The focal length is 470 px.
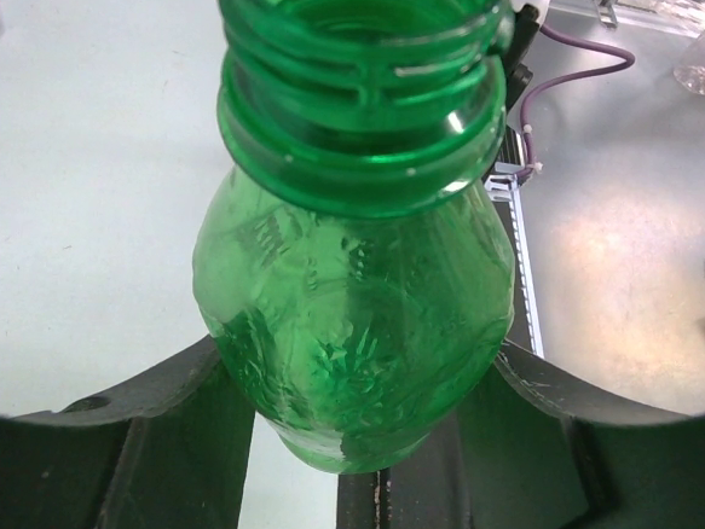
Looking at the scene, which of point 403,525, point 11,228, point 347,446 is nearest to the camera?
point 347,446

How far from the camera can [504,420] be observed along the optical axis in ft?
0.292

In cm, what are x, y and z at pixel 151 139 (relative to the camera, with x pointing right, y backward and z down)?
(-17.3, -40.7, -10.8)

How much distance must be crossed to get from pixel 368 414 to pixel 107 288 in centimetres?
30.8

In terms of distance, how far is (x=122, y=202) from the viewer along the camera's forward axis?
1.234ft

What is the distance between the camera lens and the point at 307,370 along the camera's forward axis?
0.284 ft

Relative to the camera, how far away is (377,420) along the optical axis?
0.096 m

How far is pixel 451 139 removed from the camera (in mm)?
67

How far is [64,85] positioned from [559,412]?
48.4cm

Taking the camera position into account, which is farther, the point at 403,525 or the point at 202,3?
the point at 202,3

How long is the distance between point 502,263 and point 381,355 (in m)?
0.031

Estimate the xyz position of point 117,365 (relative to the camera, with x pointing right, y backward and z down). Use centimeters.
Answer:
(-15.8, -32.2, 6.8)

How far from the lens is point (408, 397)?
0.094m

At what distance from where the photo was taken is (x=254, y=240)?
8.1 cm

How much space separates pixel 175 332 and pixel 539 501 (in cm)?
30.8

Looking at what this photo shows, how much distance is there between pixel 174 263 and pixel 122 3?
0.989ft

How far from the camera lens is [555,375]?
91 millimetres

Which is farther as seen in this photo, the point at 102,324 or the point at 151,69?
the point at 151,69

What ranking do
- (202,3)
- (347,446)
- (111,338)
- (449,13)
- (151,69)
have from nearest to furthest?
1. (449,13)
2. (347,446)
3. (111,338)
4. (151,69)
5. (202,3)

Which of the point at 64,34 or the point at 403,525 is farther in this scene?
the point at 64,34

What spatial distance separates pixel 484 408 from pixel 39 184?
0.394m

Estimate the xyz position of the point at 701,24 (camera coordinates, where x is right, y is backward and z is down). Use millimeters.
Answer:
(484, -632, -332)

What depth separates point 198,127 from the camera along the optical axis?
0.421 metres
